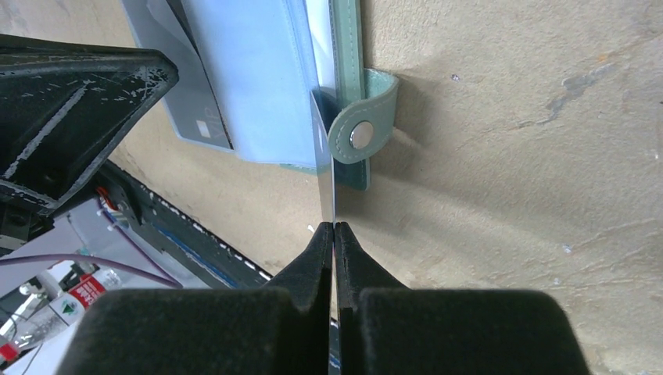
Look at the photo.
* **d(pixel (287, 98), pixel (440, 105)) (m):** 0.069
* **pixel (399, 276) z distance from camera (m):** 0.201
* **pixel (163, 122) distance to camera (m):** 0.265
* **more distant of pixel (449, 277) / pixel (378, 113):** pixel (449, 277)
